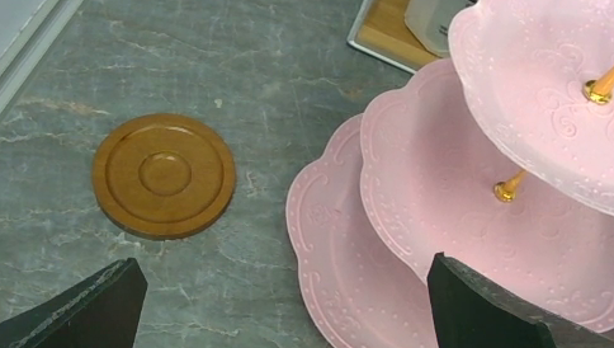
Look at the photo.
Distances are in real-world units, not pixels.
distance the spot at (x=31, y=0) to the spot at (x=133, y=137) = 20 centimeters.
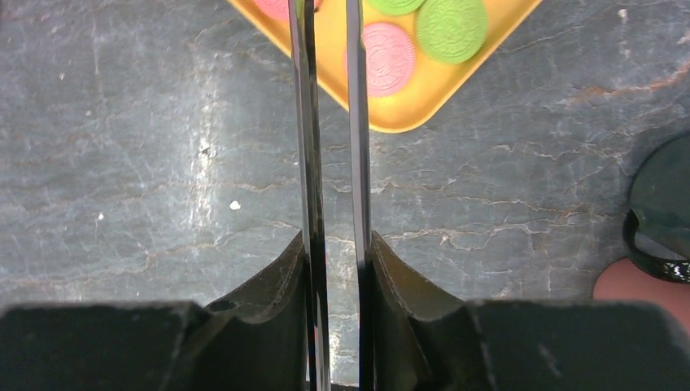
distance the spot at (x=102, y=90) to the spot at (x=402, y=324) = 26 centimeters.
